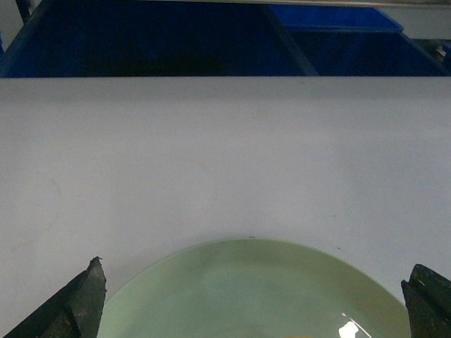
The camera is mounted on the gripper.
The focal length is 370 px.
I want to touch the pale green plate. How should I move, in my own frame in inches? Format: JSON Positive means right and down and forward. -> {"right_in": -1.2, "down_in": 2.9, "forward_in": 1.9}
